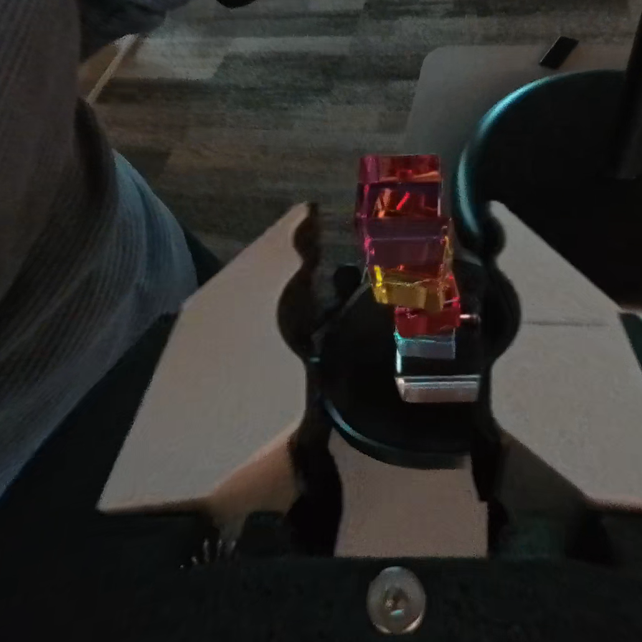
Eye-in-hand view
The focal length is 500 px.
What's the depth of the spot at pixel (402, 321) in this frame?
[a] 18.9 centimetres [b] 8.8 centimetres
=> [a] 18.9 centimetres
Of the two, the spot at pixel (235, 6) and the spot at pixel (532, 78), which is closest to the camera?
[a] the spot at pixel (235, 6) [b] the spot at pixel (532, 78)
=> [a] the spot at pixel (235, 6)
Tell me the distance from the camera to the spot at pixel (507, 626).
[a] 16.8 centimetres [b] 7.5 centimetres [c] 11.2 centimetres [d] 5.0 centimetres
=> [d] 5.0 centimetres
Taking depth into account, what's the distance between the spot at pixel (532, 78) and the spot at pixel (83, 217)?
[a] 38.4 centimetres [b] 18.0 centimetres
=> [a] 38.4 centimetres
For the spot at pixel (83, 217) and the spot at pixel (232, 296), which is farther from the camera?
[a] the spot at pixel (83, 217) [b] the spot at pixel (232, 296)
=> [a] the spot at pixel (83, 217)
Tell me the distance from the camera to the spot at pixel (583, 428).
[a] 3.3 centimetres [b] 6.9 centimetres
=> [b] 6.9 centimetres
